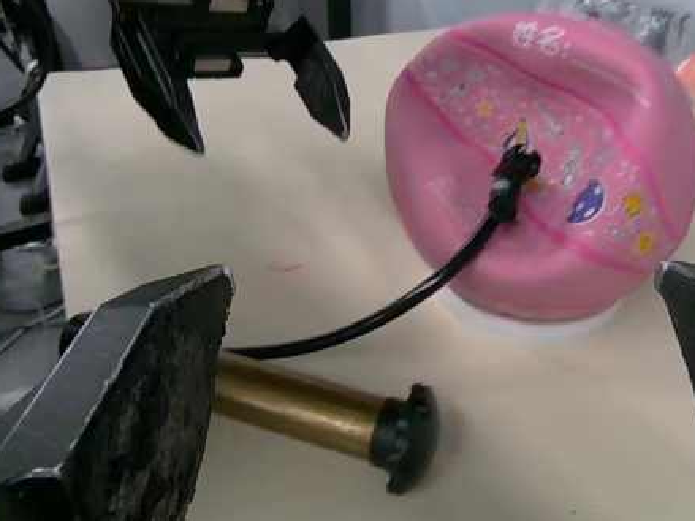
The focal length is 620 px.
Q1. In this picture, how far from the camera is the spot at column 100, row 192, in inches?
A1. That's 18.9 in.

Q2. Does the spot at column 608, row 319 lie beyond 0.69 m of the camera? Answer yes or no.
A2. no

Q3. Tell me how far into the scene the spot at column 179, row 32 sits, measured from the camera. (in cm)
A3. It's about 28.9 cm away.

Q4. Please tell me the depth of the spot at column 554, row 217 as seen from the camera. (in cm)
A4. It's roughly 27.1 cm from the lens.

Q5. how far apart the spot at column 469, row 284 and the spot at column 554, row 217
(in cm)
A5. Somewhere around 5.6 cm.

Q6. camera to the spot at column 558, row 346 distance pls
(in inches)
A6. That's 12.9 in.

